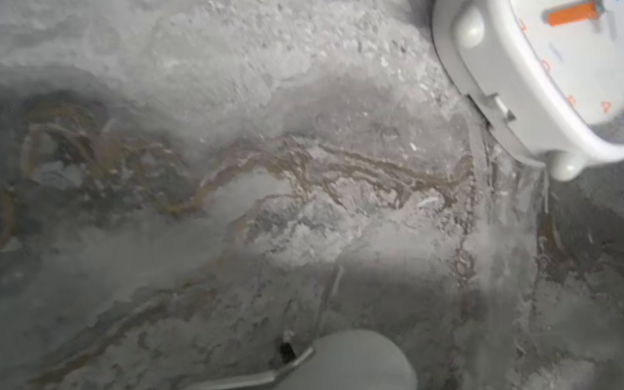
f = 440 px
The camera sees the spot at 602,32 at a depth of 16.0 cm.
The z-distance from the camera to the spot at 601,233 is 20.0 cm.
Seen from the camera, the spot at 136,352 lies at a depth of 12.1 cm.
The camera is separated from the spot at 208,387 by 12.6 cm.
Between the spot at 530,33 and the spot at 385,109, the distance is 5.3 cm.
